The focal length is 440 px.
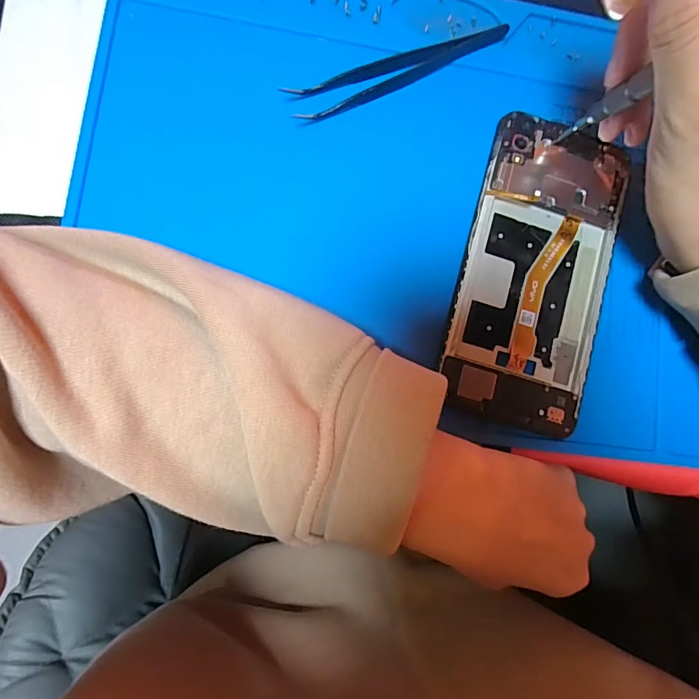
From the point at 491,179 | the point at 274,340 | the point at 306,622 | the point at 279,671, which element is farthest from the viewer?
the point at 306,622

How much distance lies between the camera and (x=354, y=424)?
0.155 m

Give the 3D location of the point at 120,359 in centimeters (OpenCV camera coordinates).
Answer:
(-7.4, 0.3, 14.3)

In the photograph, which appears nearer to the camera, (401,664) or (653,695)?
(653,695)

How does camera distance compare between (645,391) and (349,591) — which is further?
(349,591)

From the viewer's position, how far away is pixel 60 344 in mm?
139

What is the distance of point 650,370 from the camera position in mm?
220

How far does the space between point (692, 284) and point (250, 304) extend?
0.601 ft

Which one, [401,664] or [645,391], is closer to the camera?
[645,391]

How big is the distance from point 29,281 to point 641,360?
10.33 inches

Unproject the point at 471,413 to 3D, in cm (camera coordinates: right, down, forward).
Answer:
(5.5, 2.9, 20.2)

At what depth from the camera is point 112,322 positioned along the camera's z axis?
14.7 centimetres

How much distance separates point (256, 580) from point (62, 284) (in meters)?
0.299

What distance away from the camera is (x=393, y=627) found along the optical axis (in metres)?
0.322

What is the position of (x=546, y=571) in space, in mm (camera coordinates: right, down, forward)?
(90, 101, 202)

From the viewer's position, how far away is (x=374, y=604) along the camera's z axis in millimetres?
335

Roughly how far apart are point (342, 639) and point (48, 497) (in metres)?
0.251

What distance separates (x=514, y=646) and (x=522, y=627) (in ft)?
0.042

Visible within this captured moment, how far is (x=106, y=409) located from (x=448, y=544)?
5.22 inches

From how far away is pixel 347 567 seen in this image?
352 millimetres

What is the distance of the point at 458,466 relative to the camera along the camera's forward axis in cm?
17.4

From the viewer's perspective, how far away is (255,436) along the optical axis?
0.142 meters

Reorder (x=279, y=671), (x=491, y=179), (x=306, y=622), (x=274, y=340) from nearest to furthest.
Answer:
(x=274, y=340), (x=491, y=179), (x=279, y=671), (x=306, y=622)
